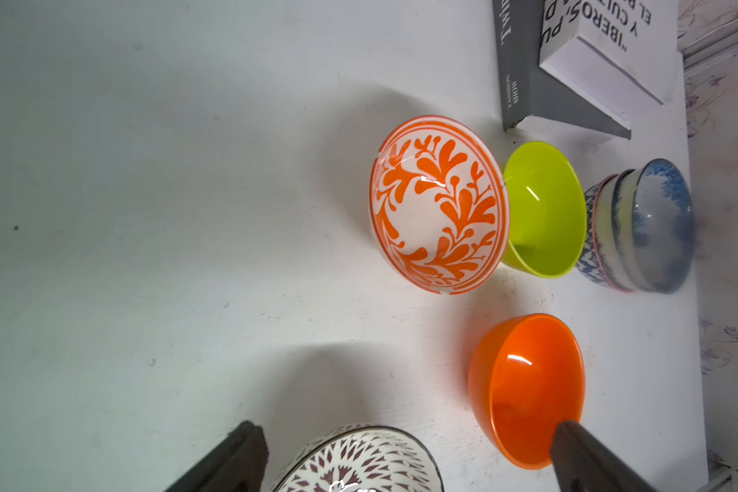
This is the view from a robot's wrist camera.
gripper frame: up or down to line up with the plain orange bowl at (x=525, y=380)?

It's down in the gripper's frame.

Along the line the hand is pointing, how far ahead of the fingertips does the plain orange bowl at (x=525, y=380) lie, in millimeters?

Approximately 146mm.

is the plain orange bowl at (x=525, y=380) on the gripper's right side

yes

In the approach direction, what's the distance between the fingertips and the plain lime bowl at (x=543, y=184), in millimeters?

235mm forward.

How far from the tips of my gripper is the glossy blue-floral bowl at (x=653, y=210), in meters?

Close to 0.359m.

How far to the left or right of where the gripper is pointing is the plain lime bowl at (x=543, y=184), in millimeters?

Approximately 130mm to the right.

